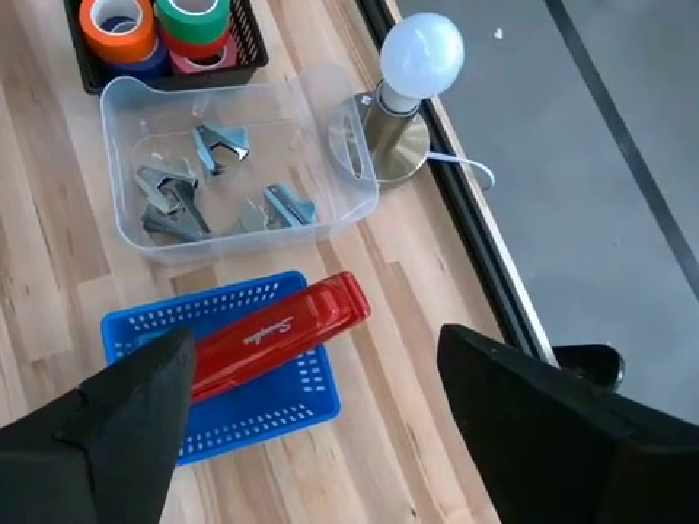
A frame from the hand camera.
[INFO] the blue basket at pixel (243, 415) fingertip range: 29.3cm
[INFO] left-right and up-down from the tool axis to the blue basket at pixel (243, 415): left 4.1cm and down 19.4cm
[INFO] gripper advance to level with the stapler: 16.9cm
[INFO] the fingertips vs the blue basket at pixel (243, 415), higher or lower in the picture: higher
